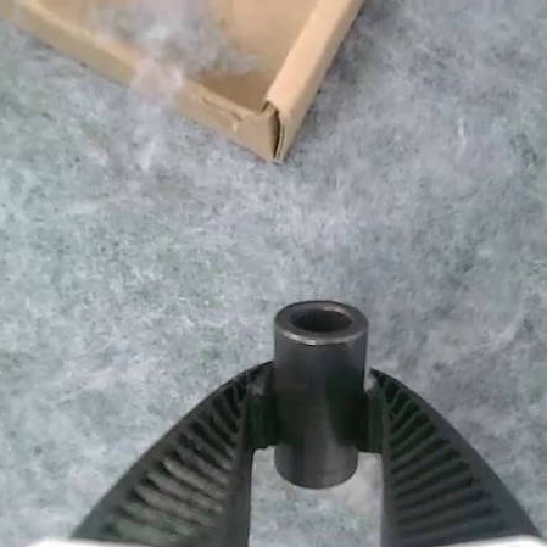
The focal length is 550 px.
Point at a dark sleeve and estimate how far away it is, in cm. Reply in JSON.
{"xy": [318, 358], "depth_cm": 10.9}
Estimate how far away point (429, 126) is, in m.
0.15
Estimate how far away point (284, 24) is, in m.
0.15
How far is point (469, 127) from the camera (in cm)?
15.4
